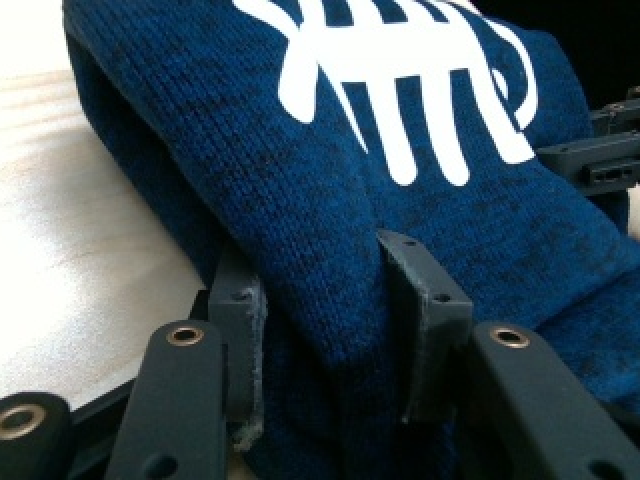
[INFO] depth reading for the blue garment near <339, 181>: 83 mm
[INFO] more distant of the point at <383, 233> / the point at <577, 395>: the point at <383, 233>
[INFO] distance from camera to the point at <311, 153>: 80 mm
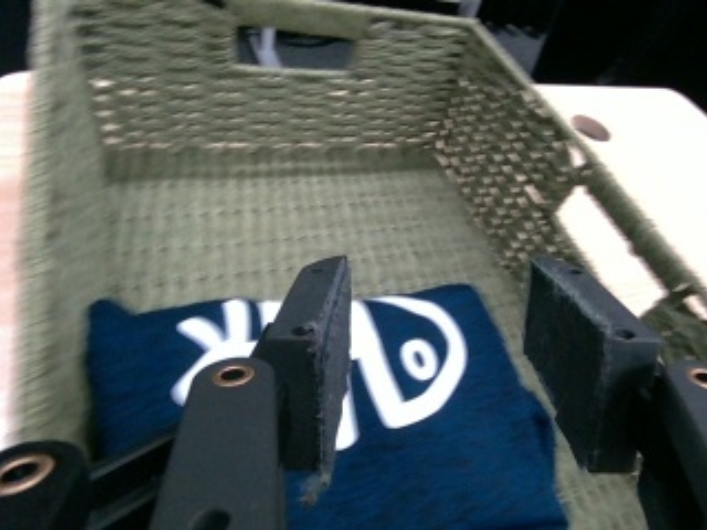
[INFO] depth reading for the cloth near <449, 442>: 206 mm
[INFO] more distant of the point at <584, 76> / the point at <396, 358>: the point at <584, 76>
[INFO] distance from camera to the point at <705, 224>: 455 mm
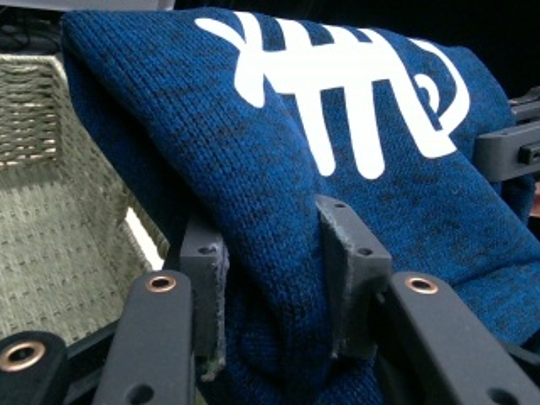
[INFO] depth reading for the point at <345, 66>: 133 mm
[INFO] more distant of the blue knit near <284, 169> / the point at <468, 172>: the point at <468, 172>
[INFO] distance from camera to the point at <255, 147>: 83 mm
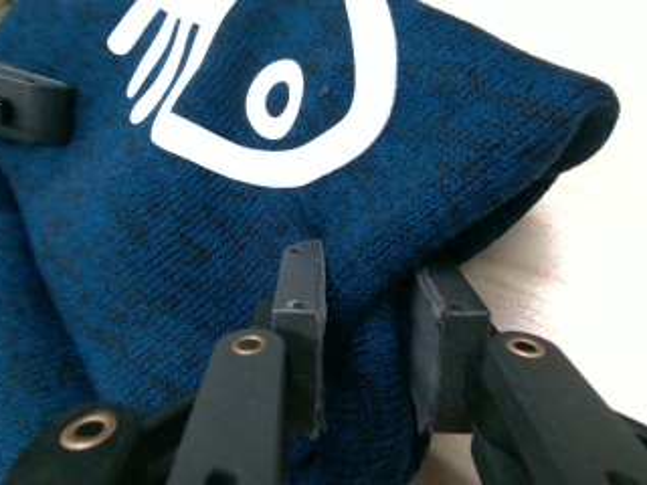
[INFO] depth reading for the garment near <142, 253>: 91 mm
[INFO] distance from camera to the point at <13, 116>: 148 mm
